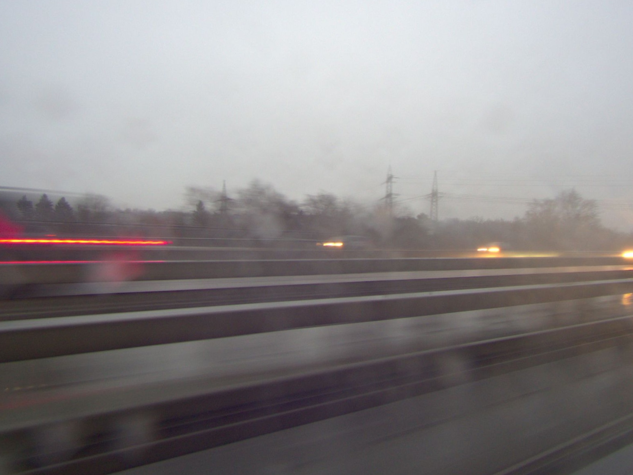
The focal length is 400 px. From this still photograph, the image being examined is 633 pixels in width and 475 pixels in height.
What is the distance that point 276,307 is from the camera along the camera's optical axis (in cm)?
442

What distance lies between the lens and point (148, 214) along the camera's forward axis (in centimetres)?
555

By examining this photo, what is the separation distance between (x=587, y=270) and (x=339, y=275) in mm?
5540

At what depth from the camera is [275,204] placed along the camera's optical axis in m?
41.6

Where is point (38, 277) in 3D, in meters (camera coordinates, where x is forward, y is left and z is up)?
(2.96, 2.07, -0.28)

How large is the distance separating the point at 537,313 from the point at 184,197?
5745 millimetres

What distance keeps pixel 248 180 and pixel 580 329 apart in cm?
4043

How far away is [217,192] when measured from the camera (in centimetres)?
4264

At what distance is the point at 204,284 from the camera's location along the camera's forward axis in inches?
151

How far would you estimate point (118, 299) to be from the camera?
359 centimetres

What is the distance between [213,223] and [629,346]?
5781mm

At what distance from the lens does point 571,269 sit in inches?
306

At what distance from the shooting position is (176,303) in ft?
12.6

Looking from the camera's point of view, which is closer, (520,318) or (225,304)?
(225,304)

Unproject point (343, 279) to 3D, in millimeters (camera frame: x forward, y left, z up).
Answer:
(4931, -330, -498)

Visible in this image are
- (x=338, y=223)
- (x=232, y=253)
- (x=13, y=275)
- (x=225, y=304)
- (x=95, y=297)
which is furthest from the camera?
(x=338, y=223)

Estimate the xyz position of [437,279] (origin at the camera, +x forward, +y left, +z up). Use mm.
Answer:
(5313, -1601, -530)

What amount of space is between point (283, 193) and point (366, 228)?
10455 mm

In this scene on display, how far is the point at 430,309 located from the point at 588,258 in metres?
5.66

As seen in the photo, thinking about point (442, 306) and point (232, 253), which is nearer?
point (442, 306)

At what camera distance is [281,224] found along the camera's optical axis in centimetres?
3917

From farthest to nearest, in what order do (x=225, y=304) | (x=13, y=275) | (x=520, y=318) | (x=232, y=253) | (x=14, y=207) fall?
1. (x=520, y=318)
2. (x=14, y=207)
3. (x=225, y=304)
4. (x=232, y=253)
5. (x=13, y=275)
